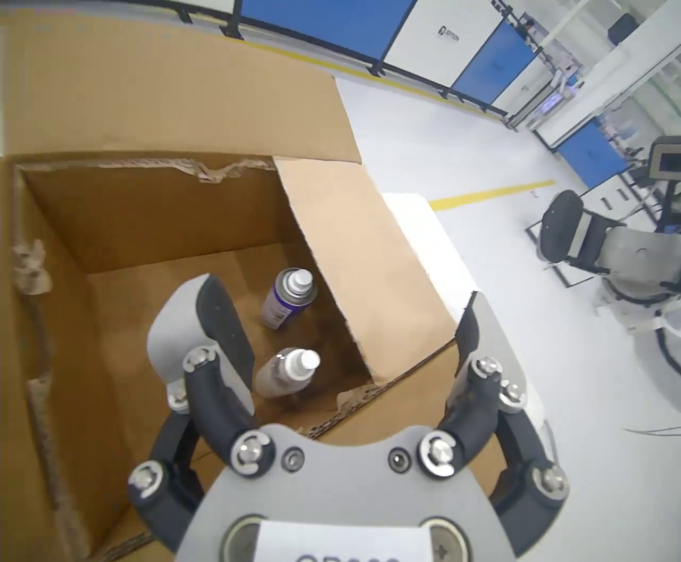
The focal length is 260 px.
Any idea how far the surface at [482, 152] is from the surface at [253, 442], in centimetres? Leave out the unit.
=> 363.1
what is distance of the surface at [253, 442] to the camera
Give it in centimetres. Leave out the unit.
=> 6.2
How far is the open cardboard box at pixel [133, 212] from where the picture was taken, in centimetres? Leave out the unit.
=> 22.0
